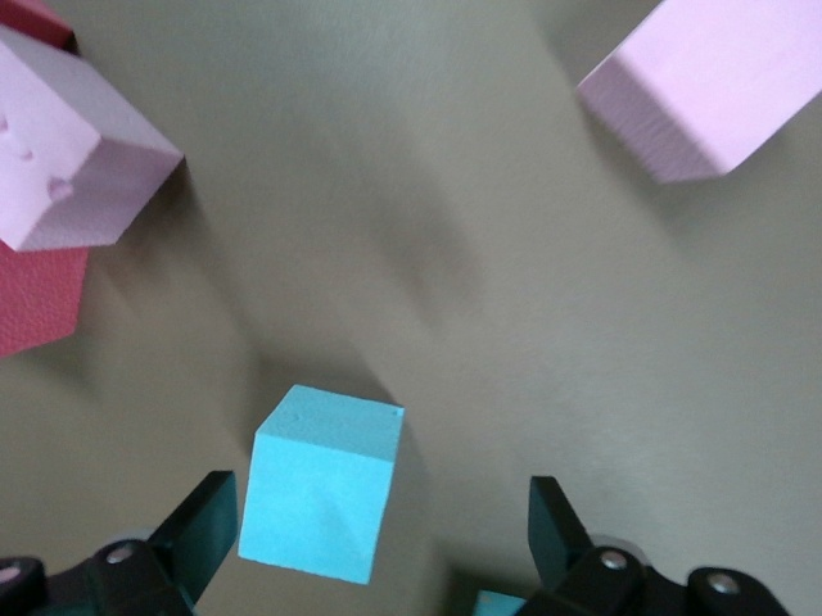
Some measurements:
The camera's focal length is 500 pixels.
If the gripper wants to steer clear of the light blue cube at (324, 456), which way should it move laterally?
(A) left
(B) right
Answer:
(B)
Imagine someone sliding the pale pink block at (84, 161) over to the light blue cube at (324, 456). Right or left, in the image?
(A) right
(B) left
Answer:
(A)
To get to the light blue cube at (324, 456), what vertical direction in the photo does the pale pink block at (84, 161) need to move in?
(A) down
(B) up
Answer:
(A)
